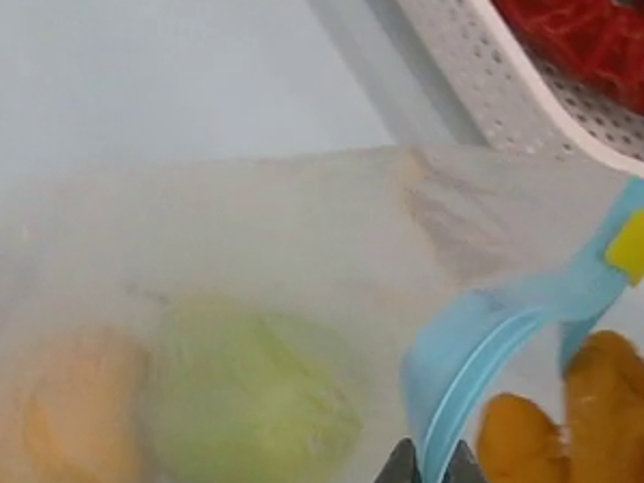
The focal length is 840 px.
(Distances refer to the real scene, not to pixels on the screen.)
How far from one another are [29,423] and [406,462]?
239 mm

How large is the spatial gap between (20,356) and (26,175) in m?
0.091

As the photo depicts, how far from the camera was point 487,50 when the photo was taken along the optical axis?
0.413m

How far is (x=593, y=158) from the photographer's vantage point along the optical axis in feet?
1.243

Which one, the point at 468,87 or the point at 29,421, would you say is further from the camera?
the point at 468,87

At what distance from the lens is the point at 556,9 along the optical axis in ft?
1.505

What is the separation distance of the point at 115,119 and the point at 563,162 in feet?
0.697

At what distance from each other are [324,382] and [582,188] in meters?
0.160

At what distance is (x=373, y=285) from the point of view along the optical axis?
1.233 ft

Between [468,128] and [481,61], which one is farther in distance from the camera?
[468,128]

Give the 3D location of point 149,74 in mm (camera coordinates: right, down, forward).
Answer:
(-81, -79, 436)

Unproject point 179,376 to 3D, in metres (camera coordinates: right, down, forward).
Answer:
(-0.055, 0.053, 0.335)

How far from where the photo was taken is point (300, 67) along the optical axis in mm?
460

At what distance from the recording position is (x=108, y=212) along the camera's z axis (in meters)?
0.395

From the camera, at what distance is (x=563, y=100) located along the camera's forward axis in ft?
1.598

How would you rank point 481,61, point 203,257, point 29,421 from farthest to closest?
point 481,61
point 203,257
point 29,421

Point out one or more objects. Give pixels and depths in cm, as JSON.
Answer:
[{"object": "zipper", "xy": [487, 335], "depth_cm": 13.2}, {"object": "zip-top bag", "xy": [154, 246], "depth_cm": 38.6}]

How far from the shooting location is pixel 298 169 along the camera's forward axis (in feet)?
1.382
